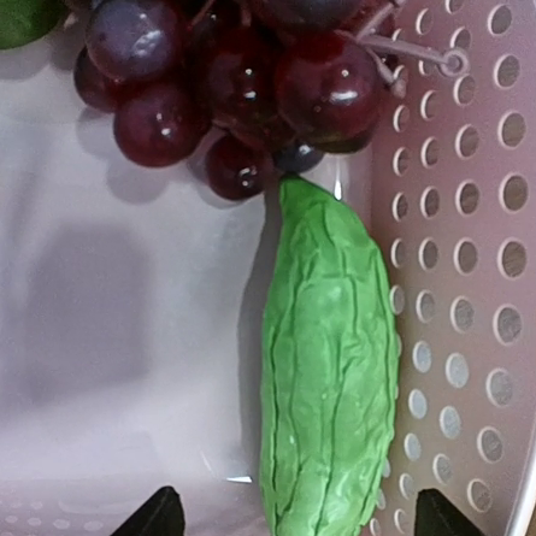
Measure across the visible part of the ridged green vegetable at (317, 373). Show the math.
Real size ≈ 3.9 cm
Edges: (262, 372), (398, 376)
Size in the image = √((398 - 262)² + (376 - 372)²) = 136 px
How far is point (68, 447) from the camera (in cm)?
12.2
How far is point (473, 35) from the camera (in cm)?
8.0
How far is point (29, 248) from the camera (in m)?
0.111
